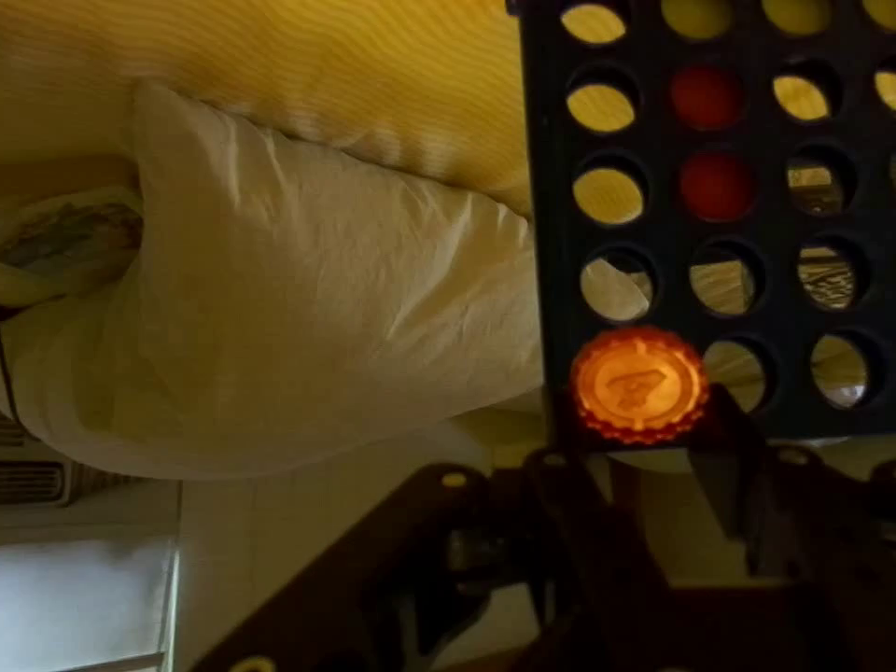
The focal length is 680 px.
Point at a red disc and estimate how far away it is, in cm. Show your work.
Pixel: (638, 385)
Edge pixels: (572, 396), (706, 377)
Apparent span = √((706 - 572)² + (396 - 377)²) = 135 px
Actual span ≈ 3.0 cm
Distance = focal length · actual span / apparent span = 680 · 3.0 / 135 = 15.1 cm
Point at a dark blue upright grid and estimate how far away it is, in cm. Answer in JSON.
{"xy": [763, 230], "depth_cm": 21.8}
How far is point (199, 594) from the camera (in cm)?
123.1
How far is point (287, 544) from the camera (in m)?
1.369
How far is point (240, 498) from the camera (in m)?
1.318
